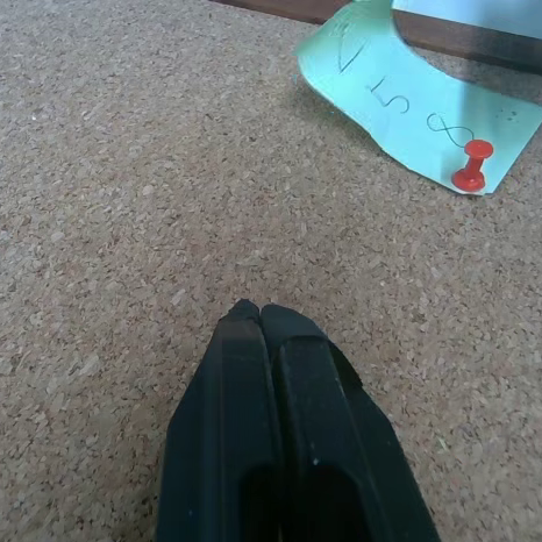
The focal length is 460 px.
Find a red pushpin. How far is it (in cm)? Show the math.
Position in the image: (472, 163)
Opposite edges: (466, 190), (479, 140)
Span in pixels = √((479 − 466)² + (190 − 140)²) = 52 px
Physical span ≈ 1.4 cm
Depth = focal length × physical span / span in pixels = 460 × 1.4 / 52 = 12.4 cm
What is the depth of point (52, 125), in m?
0.14
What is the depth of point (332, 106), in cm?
14.7
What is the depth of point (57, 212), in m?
0.12
